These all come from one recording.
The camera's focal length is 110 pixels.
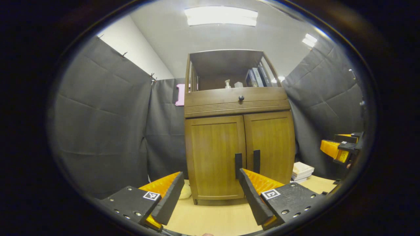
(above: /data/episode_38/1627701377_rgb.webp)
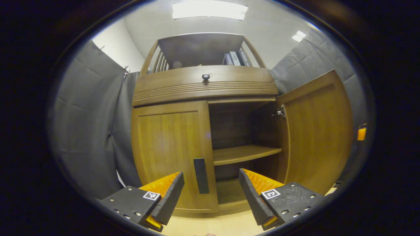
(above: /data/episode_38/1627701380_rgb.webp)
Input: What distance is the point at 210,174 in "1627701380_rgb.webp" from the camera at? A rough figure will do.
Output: Its depth is about 28 cm.
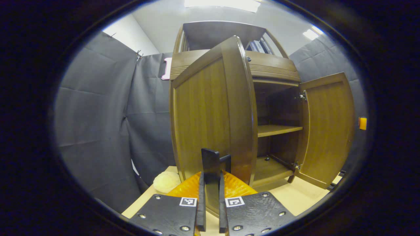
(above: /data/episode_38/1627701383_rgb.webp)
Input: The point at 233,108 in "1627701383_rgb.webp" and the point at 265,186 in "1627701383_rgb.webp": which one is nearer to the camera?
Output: The point at 233,108 in "1627701383_rgb.webp", I think.
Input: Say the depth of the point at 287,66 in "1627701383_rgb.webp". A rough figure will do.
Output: I'd estimate 32 cm.
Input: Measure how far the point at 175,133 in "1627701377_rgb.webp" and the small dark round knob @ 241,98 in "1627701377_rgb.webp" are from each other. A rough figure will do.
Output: 71 cm
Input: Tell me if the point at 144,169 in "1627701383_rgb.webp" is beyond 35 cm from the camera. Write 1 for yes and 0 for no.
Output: 1
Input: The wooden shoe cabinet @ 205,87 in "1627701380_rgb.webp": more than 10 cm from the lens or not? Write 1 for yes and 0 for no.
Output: 1
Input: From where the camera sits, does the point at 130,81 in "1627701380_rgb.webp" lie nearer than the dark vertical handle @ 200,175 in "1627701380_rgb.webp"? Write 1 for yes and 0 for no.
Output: 0
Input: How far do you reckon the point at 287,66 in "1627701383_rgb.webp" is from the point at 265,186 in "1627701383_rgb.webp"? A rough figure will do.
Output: approx 68 cm
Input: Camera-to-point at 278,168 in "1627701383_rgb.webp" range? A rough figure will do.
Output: Depth: 44 cm.
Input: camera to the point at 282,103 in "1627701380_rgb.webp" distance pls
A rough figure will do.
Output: Looks like 31 cm.
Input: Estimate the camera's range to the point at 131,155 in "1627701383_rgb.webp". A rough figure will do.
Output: 68 cm or so.
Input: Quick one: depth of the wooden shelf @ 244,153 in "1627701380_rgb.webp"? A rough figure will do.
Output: The camera is 37 cm from the wooden shelf @ 244,153 in "1627701380_rgb.webp".
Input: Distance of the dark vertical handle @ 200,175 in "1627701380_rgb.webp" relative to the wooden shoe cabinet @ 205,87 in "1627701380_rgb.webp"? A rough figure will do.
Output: I'd say 31 cm.
